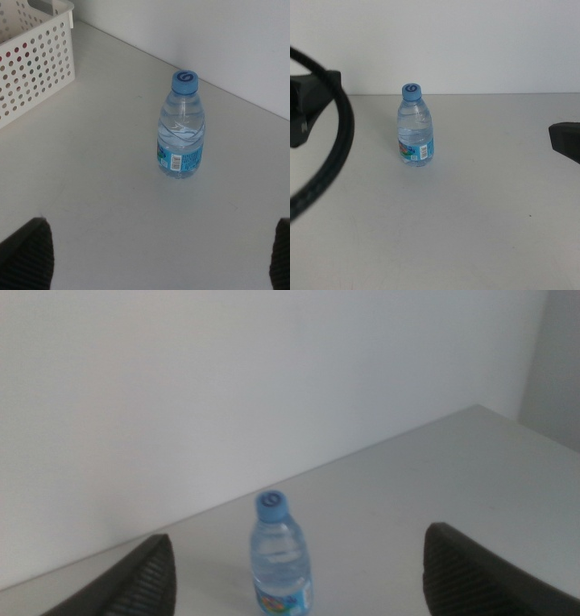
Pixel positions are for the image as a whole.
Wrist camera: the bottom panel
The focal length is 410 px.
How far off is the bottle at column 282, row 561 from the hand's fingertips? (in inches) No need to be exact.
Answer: 12 inches
